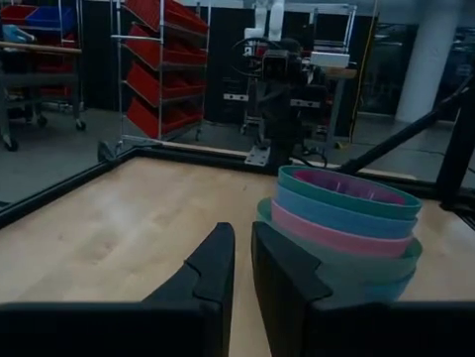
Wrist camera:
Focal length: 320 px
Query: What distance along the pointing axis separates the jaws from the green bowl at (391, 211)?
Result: That'd be 16.3 centimeters.
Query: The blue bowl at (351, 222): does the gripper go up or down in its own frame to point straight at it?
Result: You'd move down.
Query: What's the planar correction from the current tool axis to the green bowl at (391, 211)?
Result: You'd move 14.5 centimeters right and 6.7 centimeters down.
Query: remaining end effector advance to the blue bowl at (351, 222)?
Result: About 15.8 centimeters.
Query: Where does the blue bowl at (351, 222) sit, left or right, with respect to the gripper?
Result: Right, that's it.
